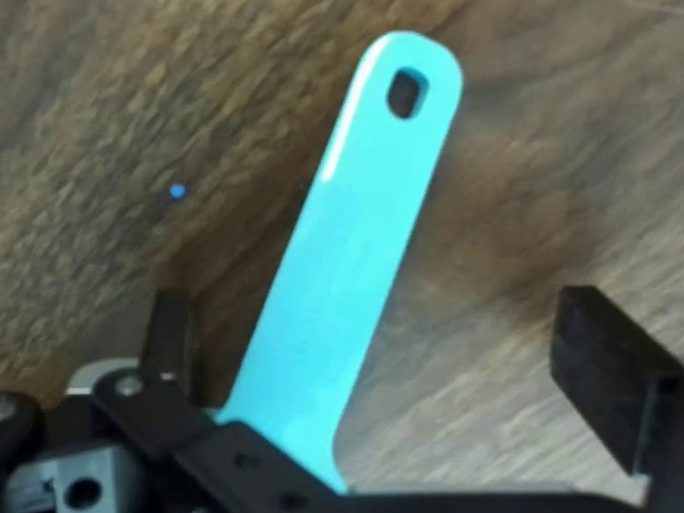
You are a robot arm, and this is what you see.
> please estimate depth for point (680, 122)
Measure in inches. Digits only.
6.7
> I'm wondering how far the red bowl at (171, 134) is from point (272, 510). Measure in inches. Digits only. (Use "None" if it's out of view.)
None
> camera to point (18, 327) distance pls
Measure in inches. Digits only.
6.9
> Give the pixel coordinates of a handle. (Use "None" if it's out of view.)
(370, 217)
